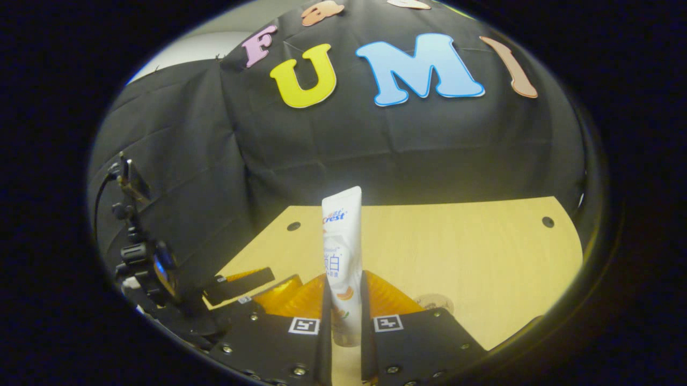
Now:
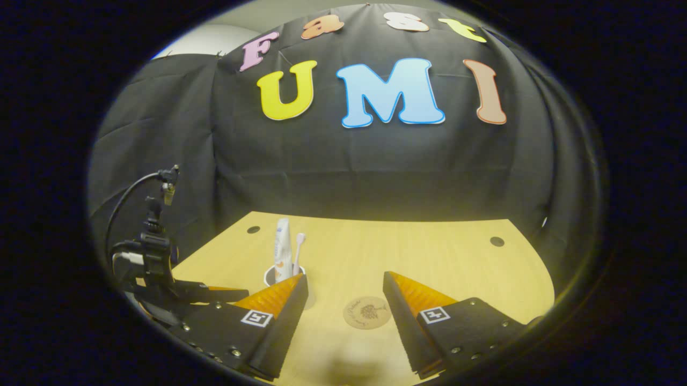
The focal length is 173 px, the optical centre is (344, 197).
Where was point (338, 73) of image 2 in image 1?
[357, 52]
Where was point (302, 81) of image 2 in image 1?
[319, 65]
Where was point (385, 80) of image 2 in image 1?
[411, 55]
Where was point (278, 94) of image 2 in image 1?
[296, 81]
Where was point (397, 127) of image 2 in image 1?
[437, 102]
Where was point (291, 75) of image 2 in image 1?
[305, 61]
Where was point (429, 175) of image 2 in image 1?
[477, 152]
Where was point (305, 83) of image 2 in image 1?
[324, 67]
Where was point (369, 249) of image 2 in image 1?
[426, 238]
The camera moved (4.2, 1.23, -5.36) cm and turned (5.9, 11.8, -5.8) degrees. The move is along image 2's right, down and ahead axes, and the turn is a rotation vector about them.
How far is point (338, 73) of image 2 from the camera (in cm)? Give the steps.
In image 1: (357, 52)
Lens distortion: too large to triangulate
Depth: about 54.6 cm
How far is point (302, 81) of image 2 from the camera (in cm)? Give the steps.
In image 1: (319, 65)
Lens distortion: too large to triangulate
Depth: about 60.5 cm
